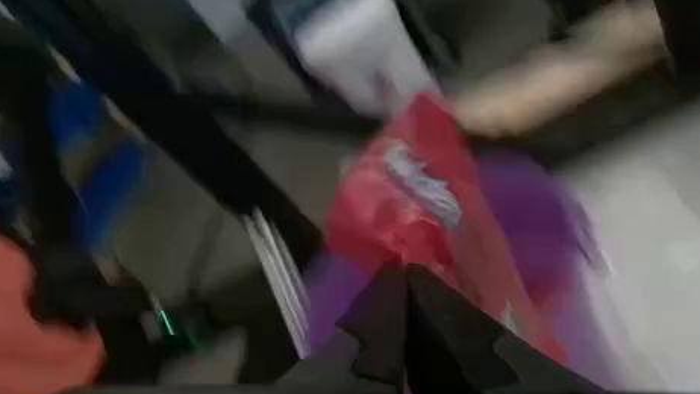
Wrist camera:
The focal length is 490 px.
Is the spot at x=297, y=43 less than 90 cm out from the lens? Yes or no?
No.
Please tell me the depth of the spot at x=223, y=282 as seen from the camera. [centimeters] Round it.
Roughly 53 cm.
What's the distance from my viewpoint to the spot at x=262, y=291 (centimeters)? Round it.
Roughly 50 cm.
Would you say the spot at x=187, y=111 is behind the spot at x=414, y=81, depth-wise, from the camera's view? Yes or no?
No.
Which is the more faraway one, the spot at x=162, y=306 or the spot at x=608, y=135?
The spot at x=162, y=306.
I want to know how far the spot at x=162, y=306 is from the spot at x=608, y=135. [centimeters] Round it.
Roughly 47 cm.
